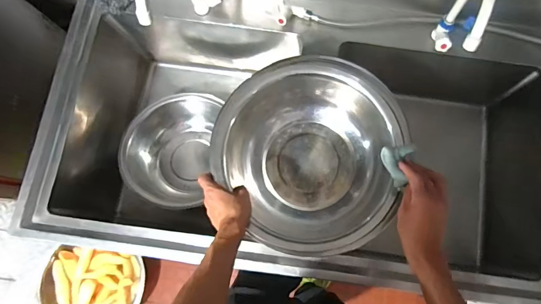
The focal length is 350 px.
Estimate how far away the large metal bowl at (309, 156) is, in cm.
72.9
